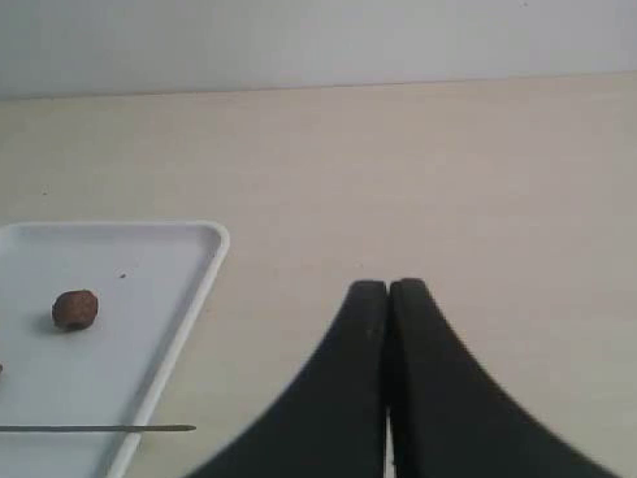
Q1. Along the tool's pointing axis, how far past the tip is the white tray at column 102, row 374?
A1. 199 mm

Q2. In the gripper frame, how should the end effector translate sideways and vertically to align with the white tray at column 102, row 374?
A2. 157 mm to the left, then 174 mm down

